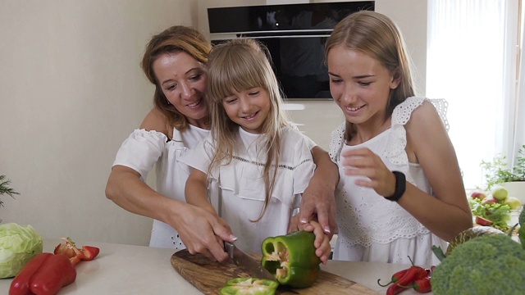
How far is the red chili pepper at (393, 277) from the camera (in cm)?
128.6
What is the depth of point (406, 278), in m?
1.264
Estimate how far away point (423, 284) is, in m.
1.245
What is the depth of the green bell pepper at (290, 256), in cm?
131.2
